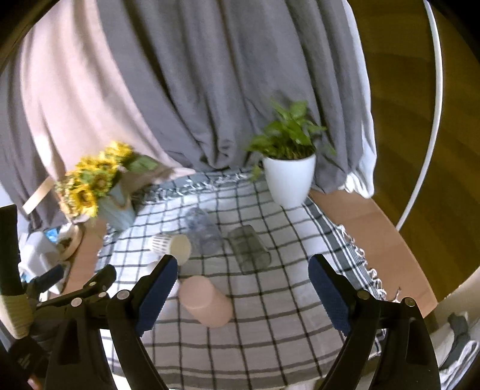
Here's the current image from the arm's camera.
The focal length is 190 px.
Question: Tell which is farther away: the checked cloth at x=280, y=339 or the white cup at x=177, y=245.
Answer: the white cup

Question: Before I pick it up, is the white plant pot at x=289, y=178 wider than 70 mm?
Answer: yes

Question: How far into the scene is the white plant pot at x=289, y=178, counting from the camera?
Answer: 439 mm

